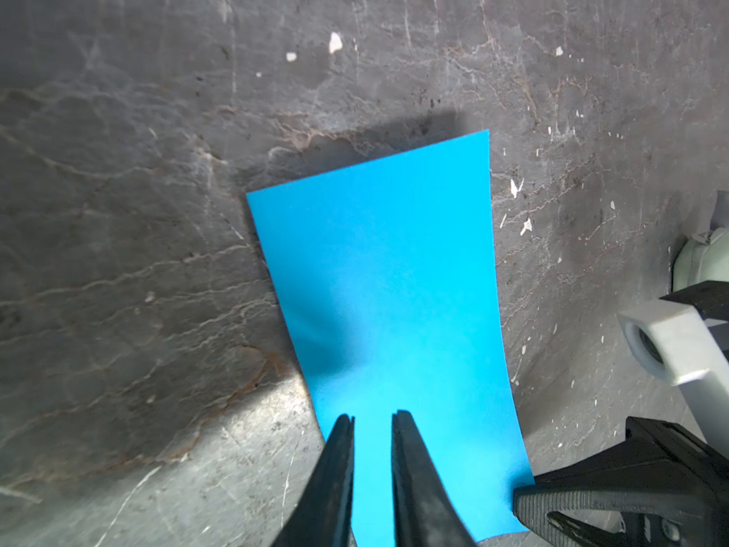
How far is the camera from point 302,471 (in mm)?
121

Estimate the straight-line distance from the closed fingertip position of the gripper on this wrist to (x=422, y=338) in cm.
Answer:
3.6

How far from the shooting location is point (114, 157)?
2.98 inches

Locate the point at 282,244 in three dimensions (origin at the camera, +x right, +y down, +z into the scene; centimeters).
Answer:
(-2.6, -0.9, 9.8)

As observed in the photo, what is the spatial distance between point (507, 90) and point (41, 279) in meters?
0.181

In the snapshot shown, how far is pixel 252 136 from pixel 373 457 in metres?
0.113

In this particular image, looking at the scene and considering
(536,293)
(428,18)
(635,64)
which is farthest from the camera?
(635,64)

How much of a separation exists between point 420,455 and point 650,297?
0.354m

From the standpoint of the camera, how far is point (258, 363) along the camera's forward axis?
10.4 centimetres

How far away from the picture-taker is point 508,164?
15.2 centimetres

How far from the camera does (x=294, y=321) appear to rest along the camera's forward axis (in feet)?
0.349

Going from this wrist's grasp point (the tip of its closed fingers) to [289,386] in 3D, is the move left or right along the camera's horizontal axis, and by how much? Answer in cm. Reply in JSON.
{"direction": "left", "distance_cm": 2.9}

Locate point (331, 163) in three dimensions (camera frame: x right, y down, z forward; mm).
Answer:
(-11, -35, 104)

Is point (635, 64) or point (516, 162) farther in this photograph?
point (635, 64)

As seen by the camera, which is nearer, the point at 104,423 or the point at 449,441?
the point at 104,423

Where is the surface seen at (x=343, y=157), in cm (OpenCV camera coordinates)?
(-0.7, -3.8, 10.6)

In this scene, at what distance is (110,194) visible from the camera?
0.252 ft

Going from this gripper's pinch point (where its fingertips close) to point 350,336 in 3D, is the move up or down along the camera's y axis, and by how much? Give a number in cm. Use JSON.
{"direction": "up", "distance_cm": 2.6}

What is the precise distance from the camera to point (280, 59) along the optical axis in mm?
90

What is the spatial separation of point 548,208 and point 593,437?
0.226 meters

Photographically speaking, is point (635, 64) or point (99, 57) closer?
point (99, 57)

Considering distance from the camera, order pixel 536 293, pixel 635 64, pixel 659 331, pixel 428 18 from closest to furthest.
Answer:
pixel 428 18 < pixel 659 331 < pixel 536 293 < pixel 635 64

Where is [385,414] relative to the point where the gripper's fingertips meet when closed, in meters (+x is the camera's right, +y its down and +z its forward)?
(0.006, 0.003, 0.023)

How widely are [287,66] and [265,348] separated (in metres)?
0.084

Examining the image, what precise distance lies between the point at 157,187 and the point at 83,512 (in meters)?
0.084

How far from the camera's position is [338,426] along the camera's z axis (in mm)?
90

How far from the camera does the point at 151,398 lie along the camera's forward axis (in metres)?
0.090
